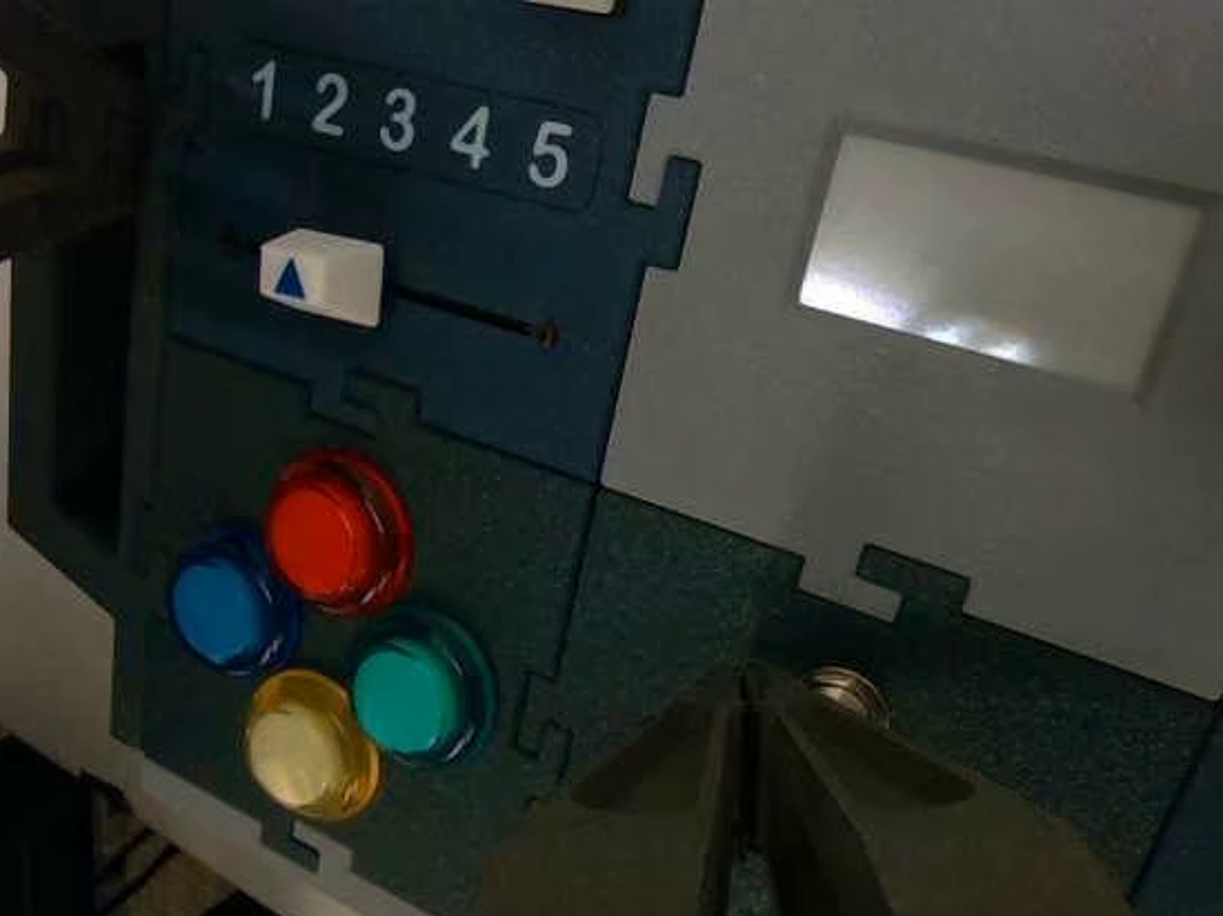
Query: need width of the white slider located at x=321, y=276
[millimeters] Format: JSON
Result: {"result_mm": 20}
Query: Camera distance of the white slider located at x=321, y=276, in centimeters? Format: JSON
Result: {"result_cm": 16}
